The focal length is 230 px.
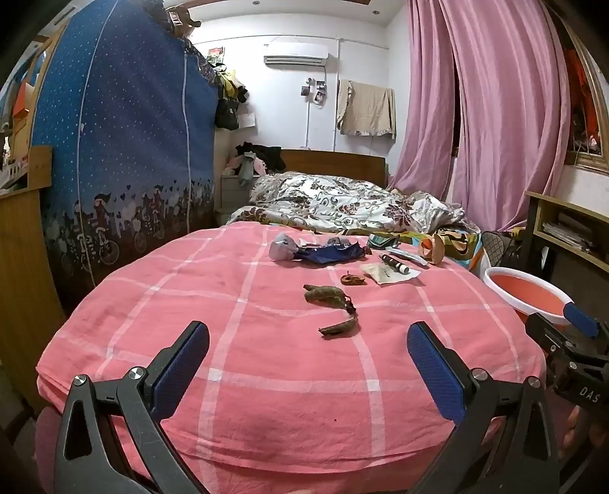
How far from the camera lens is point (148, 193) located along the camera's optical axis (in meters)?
0.874

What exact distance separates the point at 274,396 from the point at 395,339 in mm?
118

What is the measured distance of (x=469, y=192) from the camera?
1303 mm

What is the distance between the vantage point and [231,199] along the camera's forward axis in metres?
2.311

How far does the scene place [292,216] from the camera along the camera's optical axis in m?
1.000

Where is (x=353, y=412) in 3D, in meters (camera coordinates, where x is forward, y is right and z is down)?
(0.124, 0.031, 0.100)

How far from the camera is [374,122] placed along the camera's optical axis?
2.489m

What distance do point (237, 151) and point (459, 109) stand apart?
2325 millimetres

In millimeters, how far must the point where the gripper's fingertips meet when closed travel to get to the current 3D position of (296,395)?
55

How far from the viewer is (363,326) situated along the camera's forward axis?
208 millimetres

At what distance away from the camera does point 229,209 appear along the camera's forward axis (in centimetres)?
217.8

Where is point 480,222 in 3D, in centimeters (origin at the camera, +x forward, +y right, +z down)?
(122.0, 115.0, -22.4)

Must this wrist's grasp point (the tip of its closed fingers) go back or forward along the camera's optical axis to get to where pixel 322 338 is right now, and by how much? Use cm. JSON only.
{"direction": "forward", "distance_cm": 5.8}

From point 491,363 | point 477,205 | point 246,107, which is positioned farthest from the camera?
point 246,107

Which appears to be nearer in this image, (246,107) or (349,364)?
(349,364)

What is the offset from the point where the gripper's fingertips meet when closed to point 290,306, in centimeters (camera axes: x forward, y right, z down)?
(10.9, -1.5, 1.7)

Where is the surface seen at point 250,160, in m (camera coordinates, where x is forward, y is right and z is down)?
(2.312, -0.593, -1.023)

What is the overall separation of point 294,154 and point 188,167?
1.658m

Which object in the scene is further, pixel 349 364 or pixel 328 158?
pixel 328 158

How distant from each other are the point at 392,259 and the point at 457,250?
744 mm

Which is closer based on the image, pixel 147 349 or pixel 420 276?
pixel 147 349

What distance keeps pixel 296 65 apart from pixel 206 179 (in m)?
2.106

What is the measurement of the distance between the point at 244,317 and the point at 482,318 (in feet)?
0.954

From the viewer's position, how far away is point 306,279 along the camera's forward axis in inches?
11.54

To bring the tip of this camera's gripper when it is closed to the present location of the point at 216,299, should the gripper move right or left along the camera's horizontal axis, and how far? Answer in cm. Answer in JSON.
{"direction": "left", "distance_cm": 9.2}

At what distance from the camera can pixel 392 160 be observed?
8.626 feet

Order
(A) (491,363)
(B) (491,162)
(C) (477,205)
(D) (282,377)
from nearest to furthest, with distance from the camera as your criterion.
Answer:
1. (D) (282,377)
2. (A) (491,363)
3. (B) (491,162)
4. (C) (477,205)
